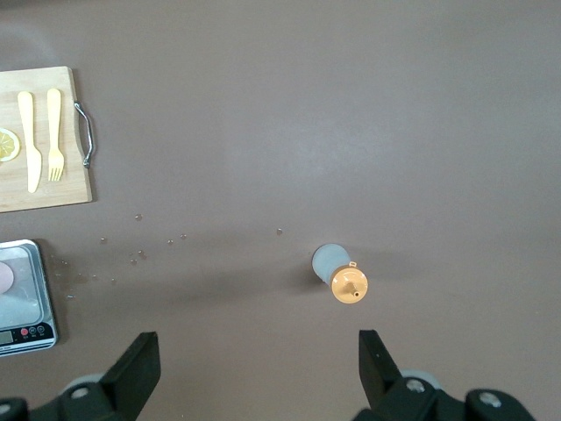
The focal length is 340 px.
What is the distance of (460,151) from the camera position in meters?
0.637

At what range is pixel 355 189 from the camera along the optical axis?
0.635 m

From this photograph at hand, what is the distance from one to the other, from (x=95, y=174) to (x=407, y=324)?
654mm

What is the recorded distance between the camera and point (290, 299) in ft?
2.125

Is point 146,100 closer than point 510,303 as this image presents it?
Yes

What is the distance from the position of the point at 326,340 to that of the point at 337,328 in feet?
0.108

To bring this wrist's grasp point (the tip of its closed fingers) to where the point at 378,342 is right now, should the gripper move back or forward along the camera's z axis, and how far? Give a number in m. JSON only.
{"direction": "back", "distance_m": 0.029}

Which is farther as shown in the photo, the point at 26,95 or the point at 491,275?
the point at 491,275

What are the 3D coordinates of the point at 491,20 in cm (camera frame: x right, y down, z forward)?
(38.4, -35.2, 61.8)

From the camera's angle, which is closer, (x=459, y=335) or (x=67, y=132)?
(x=67, y=132)

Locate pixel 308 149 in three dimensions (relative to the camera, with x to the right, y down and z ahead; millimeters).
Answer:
(48, -115, 626)

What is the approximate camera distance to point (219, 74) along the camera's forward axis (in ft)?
1.999

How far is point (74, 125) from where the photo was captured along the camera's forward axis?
59.5 cm

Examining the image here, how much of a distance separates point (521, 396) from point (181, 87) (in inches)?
35.43

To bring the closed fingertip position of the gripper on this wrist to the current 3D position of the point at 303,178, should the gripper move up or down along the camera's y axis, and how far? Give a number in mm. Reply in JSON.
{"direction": "up", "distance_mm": 122}

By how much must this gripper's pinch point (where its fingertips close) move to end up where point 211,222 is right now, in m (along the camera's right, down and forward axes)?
(-0.121, -0.040, 0.466)

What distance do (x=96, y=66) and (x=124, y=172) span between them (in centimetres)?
19.3

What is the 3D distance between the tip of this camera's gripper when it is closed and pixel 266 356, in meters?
0.539

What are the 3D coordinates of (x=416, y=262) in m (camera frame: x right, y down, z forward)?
(0.258, 0.098, 0.652)

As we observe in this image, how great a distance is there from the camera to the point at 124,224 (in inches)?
24.58

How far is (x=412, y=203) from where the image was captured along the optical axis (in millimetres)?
642

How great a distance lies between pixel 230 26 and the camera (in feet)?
1.980

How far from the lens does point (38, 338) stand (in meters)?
0.607

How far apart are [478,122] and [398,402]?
671mm

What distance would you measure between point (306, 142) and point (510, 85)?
0.399 m
